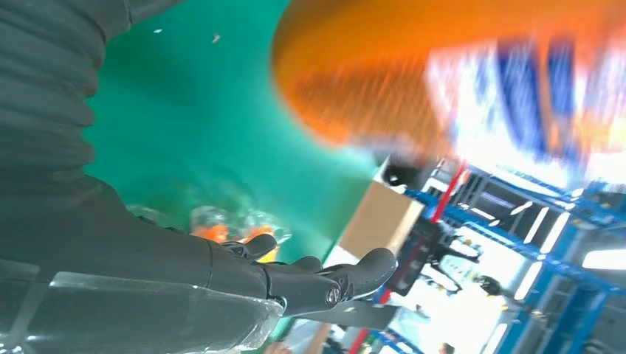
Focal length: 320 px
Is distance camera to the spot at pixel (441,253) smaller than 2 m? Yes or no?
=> No
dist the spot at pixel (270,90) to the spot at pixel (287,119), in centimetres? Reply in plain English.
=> The distance from the spot at pixel (270,90) to the spot at pixel (287,119) is 6 cm.
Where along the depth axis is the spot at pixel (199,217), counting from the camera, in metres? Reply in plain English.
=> From the viewpoint of this photo, the spot at pixel (199,217) is 0.33 m away.
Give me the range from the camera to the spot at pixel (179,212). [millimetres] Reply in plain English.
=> The distance from the camera to the spot at pixel (179,212) is 309 mm.
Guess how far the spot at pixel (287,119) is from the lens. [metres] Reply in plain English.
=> The estimated depth of the spot at pixel (287,119) from the camera is 0.39 m.
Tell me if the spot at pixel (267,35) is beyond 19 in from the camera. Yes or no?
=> No
